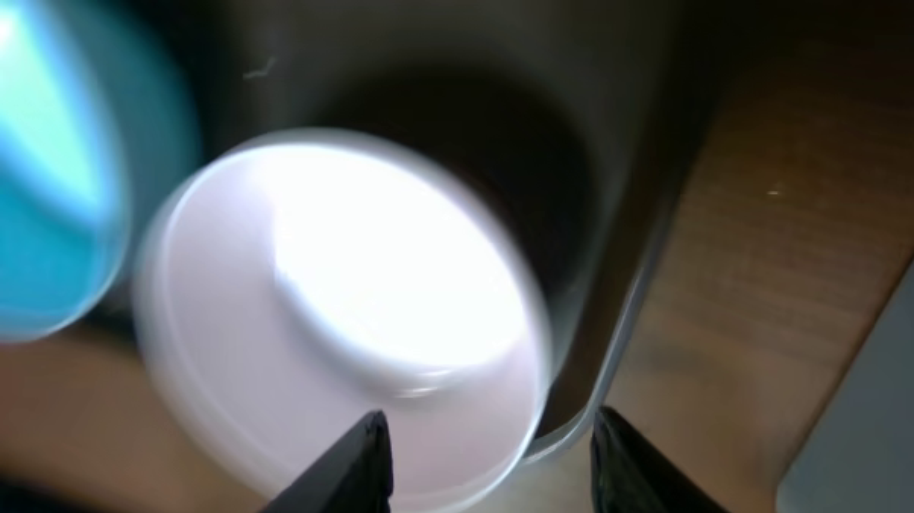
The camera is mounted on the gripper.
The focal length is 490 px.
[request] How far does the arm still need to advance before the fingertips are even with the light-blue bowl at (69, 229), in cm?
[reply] About 10.4 cm
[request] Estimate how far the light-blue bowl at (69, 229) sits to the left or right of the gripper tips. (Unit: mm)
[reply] Left: 159 mm
